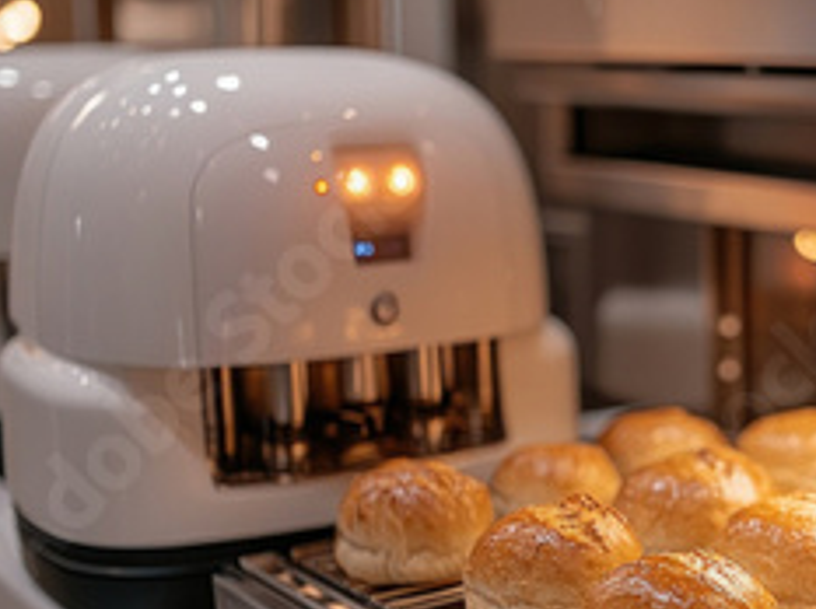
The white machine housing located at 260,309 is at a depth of 118 cm.
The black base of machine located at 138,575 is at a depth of 118 cm.
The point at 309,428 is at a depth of 127 cm.
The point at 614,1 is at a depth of 137 cm.
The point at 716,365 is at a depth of 151 cm.
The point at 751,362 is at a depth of 151 cm.
